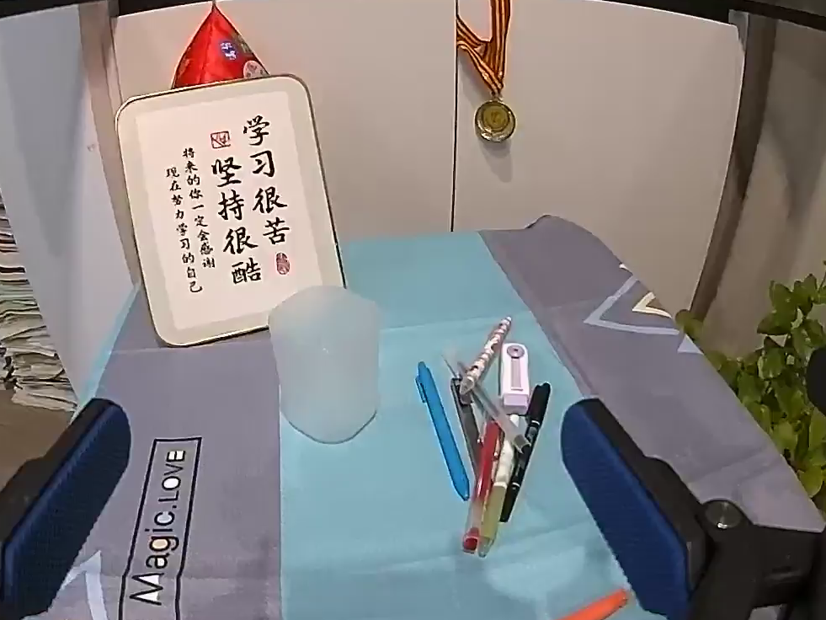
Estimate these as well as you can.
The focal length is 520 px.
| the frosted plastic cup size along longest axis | 12 centimeters |
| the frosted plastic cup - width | 7 centimeters |
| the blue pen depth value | 41 centimeters |
